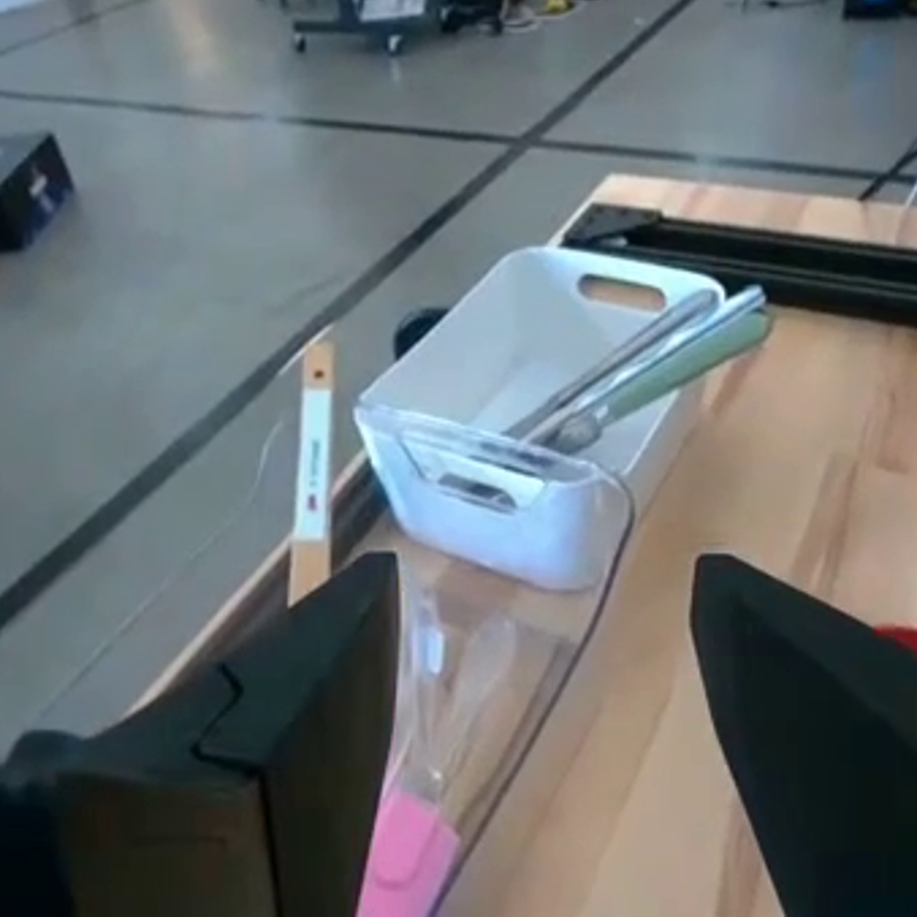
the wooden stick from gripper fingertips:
26.7 centimetres
